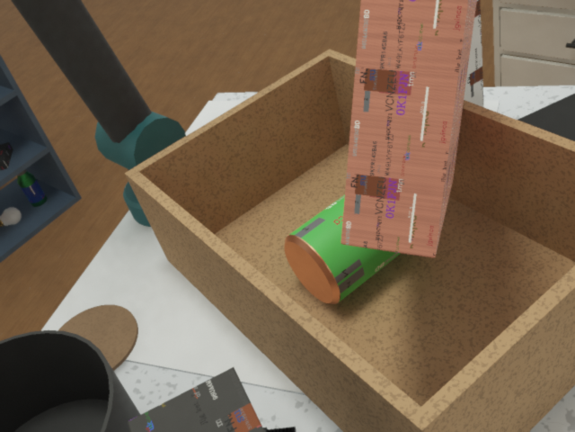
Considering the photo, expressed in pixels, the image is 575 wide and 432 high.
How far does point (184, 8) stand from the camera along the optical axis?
282.3 centimetres

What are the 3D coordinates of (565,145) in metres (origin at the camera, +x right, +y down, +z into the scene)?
(0.215, -0.055, 0.507)

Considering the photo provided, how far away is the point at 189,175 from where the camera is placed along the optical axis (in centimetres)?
65.4

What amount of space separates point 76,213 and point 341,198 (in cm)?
143.1

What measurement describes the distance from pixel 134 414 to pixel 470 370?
261 mm

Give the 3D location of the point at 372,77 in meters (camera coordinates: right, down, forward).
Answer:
(0.049, -0.080, 0.381)

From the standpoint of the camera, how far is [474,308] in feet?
1.828

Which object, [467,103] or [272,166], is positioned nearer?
[467,103]

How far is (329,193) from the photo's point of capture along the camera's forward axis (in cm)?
71.3

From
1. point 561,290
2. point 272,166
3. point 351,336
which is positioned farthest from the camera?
point 272,166

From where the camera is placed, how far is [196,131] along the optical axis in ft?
2.117

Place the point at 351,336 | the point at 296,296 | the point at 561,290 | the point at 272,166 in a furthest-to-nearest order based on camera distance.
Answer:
1. the point at 272,166
2. the point at 296,296
3. the point at 351,336
4. the point at 561,290

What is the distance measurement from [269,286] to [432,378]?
0.157 meters

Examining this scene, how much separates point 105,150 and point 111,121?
0.059 meters

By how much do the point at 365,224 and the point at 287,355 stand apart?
155 millimetres

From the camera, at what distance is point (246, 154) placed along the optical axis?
2.254ft

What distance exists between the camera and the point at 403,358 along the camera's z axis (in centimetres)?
53.6

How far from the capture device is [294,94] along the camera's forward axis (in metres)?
0.692

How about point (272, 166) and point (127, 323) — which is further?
point (272, 166)

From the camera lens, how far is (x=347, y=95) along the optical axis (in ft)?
2.340

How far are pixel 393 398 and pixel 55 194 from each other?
1.741 metres

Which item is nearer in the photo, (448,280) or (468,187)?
(448,280)

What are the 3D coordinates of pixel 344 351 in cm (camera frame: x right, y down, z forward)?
(3.6, 8.5, 41.1)
